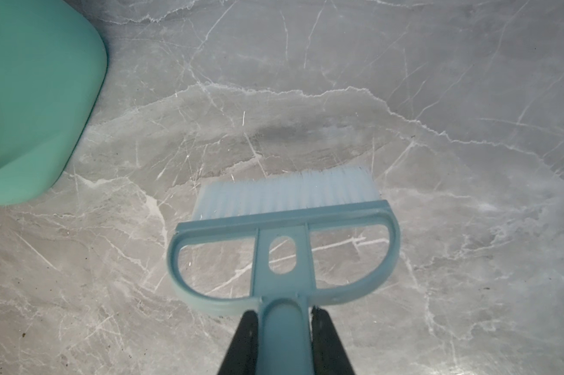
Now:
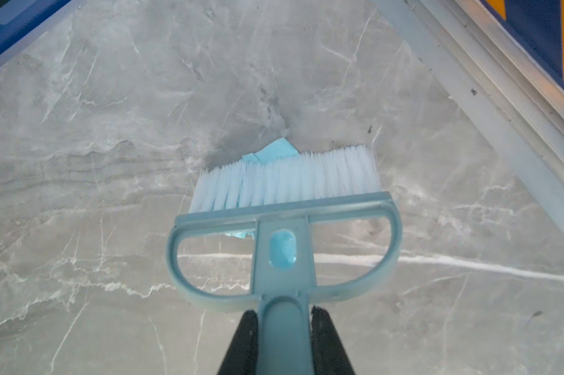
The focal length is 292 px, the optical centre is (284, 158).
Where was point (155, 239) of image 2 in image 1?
out of view
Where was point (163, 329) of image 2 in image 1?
[289, 19]
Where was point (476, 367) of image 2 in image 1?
[521, 53]
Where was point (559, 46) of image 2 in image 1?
out of view
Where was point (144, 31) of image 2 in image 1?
out of view
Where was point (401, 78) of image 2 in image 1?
out of view
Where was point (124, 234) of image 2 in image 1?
out of view
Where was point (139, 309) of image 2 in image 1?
[273, 6]
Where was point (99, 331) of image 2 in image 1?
[242, 18]
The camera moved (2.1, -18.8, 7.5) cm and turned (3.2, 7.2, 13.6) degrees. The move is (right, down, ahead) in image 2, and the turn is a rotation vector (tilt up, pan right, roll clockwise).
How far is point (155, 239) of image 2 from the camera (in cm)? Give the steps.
Match in image 1: out of view, so can't triangulate
Depth ~ 18.5 cm
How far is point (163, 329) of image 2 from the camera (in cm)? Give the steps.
Match in image 1: (289, 19)
Lens distortion: small, but non-square pixels can throw off triangulation
Depth ~ 17.5 cm
